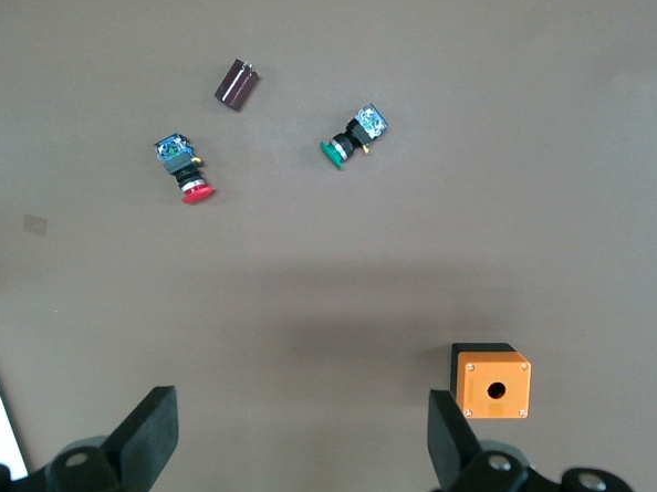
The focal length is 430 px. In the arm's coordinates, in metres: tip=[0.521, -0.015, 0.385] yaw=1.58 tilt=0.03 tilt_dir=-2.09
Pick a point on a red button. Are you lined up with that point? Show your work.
Red button: at (185, 167)
Spot straight below the gripper: (330, 258)
Error right in the picture: about -0.172 m
Error up in the picture: about 0.117 m
Picture right, in the arm's axes = (cos(yaw), sin(yaw)) = (cos(1.58), sin(1.58)) = (-0.009, 1.000)
Picture up, in the arm's axes = (-sin(yaw), cos(yaw)) = (-1.000, -0.009)
Move = error right * picture right + error up * picture up = -0.172 * (-0.009, 1.000) + 0.117 * (-1.000, -0.009) = (-0.115, -0.173) m
Goal = tip + move = (0.521, -0.015) + (-0.115, -0.173) = (0.406, -0.188) m
Length of the move = sqrt((-0.115)^2 + (-0.173)^2) = 0.208 m
Lined up (within 0.02 m)? 0.208 >= 0.02, so no
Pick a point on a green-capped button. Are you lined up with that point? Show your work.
Green-capped button: at (353, 138)
Spot straight below the gripper: (330, 258)
Error right in the picture: about 0.030 m
Error up in the picture: about 0.147 m
Picture right, in the arm's axes = (cos(yaw), sin(yaw)) = (cos(1.58), sin(1.58)) = (-0.009, 1.000)
Picture up, in the arm's axes = (-sin(yaw), cos(yaw)) = (-1.000, -0.009)
Move = error right * picture right + error up * picture up = 0.030 * (-0.009, 1.000) + 0.147 * (-1.000, -0.009) = (-0.147, 0.029) m
Goal = tip + move = (0.521, -0.015) + (-0.147, 0.029) = (0.374, 0.014) m
Length of the move = sqrt((-0.147)^2 + 0.029^2) = 0.150 m
Lined up (within 0.02 m)? 0.150 >= 0.02, so no
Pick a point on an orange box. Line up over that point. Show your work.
Orange box: at (492, 381)
Spot straight below the gripper: (330, 258)
Error right in the picture: about 0.192 m
Error up in the picture: about -0.143 m
Picture right, in the arm's axes = (cos(yaw), sin(yaw)) = (cos(1.58), sin(1.58)) = (-0.009, 1.000)
Picture up, in the arm's axes = (-sin(yaw), cos(yaw)) = (-1.000, -0.009)
Move = error right * picture right + error up * picture up = 0.192 * (-0.009, 1.000) + (-0.143) * (-1.000, -0.009) = (0.141, 0.193) m
Goal = tip + move = (0.521, -0.015) + (0.141, 0.193) = (0.662, 0.178) m
Length of the move = sqrt(0.141^2 + 0.193^2) = 0.239 m
Lined up already (within 0.02 m)? 0.239 >= 0.02, so no
